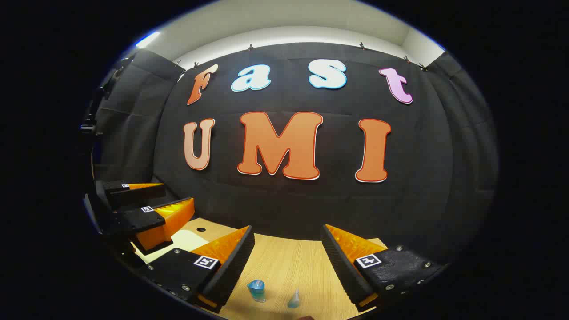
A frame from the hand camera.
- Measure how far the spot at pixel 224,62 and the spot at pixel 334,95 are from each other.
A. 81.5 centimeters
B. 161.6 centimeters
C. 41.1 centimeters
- A.
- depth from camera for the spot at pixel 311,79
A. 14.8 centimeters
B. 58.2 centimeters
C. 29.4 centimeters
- B.
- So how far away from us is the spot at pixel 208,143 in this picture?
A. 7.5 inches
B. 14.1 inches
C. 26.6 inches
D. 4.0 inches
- C.
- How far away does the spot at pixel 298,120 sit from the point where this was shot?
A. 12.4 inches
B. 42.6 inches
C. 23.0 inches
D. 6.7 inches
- C.
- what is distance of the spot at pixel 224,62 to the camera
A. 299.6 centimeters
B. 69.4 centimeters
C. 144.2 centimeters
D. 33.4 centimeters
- B.
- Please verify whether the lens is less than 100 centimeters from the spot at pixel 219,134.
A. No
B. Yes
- B.
